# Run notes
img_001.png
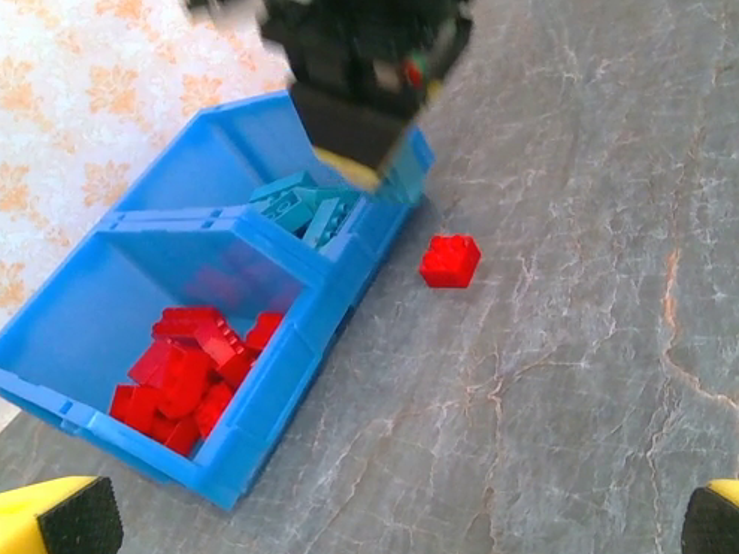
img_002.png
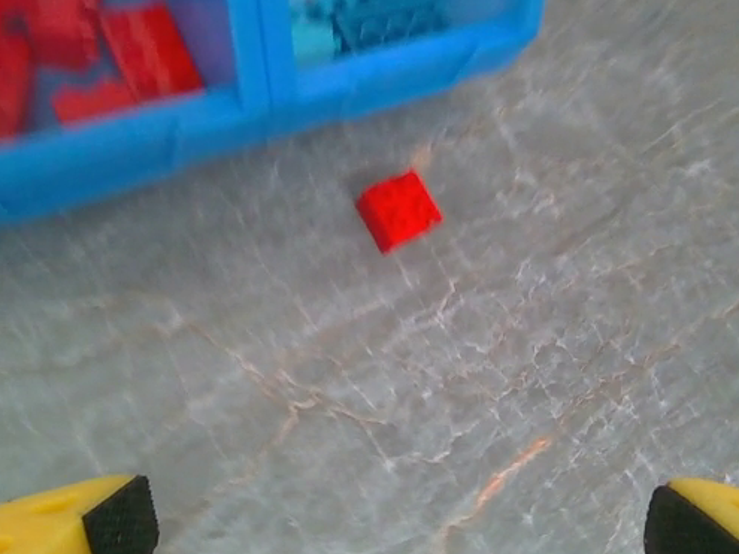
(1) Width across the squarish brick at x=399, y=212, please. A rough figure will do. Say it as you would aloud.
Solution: Thirty-eight millimetres.
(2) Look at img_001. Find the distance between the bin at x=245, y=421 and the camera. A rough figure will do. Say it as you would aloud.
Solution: Three hundred forty-nine millimetres.
